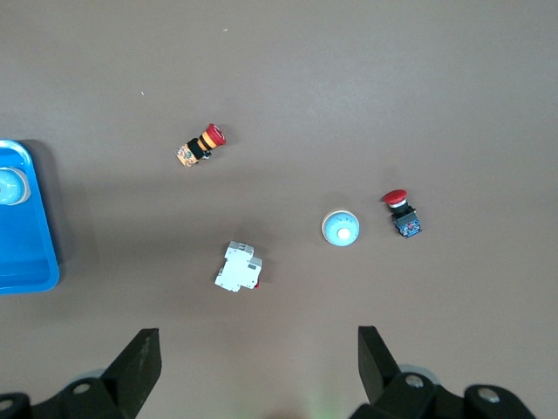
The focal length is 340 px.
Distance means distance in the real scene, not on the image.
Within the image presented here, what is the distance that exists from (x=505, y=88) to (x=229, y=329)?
638 millimetres

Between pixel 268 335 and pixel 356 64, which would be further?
pixel 268 335

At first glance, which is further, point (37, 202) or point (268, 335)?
point (268, 335)

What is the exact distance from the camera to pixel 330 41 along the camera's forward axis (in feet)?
1.733

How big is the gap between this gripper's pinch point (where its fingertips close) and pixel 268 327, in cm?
50.7

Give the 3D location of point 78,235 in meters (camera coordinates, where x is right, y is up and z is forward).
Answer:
(-0.362, -0.044, 0.600)

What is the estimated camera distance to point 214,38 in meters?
0.527

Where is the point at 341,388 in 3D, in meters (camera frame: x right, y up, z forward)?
(0.121, -0.358, 0.675)

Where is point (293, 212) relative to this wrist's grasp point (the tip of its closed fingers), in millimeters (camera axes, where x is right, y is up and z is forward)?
(32, 57, 428)

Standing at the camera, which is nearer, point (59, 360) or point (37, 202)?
point (37, 202)

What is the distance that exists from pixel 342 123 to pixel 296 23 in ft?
0.558

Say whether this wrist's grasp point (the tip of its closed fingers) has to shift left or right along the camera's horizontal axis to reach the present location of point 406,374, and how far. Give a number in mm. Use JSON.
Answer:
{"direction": "right", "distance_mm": 52}

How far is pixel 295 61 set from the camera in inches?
21.06

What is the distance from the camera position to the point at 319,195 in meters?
0.586

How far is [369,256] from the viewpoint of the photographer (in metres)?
0.612

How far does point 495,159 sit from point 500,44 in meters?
0.182

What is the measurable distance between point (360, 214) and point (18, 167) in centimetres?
59.1

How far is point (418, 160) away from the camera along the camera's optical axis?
571 mm

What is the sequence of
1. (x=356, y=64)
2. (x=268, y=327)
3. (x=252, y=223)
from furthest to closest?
1. (x=268, y=327)
2. (x=252, y=223)
3. (x=356, y=64)

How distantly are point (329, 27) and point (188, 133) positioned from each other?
0.280m

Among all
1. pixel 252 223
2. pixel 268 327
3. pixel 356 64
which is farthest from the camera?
pixel 268 327

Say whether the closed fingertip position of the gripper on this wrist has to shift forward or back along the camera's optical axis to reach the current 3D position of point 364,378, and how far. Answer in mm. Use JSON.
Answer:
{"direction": "back", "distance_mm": 26}

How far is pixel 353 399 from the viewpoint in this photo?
68.1 centimetres

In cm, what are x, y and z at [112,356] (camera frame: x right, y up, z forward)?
(-33.0, -28.6, 65.7)

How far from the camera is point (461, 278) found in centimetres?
62.2

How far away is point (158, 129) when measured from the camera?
21.98 inches

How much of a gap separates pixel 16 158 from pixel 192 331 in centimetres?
43.0
